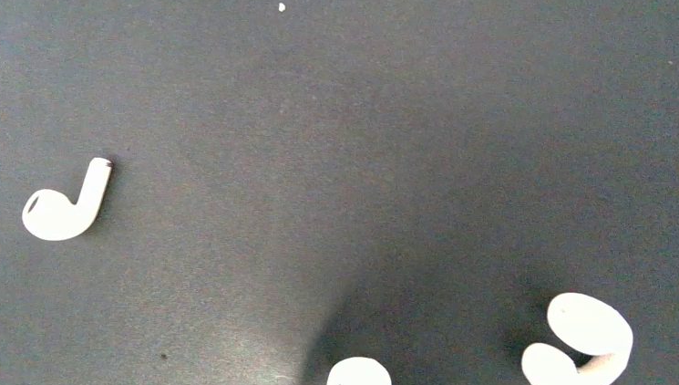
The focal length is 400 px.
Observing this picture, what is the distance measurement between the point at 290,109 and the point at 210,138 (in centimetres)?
2.8

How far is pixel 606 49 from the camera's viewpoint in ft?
0.359

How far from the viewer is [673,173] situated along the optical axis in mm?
106

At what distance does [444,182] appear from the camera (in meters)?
0.114

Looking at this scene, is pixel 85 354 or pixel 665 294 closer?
pixel 665 294

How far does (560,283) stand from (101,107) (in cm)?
15.4

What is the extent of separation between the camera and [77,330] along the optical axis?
0.429 ft

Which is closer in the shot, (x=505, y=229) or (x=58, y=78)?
(x=505, y=229)

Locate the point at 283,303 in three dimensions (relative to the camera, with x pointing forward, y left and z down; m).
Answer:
(0.120, 0.017, 0.034)

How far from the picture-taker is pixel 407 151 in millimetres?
116

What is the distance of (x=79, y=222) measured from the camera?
126 mm

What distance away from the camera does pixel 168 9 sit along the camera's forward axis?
0.131 m

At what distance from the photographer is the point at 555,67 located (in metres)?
0.111

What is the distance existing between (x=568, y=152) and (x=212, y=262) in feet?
0.358

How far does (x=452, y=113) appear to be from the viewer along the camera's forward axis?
0.115m

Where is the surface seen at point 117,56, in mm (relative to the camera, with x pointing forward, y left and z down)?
(133, 76, -47)

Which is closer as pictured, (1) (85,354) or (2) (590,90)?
(2) (590,90)

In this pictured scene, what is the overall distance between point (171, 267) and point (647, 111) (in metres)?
0.145

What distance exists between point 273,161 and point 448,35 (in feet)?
0.208

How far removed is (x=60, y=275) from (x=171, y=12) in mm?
99

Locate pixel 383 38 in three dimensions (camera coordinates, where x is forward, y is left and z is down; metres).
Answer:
(0.119, -0.013, -0.046)
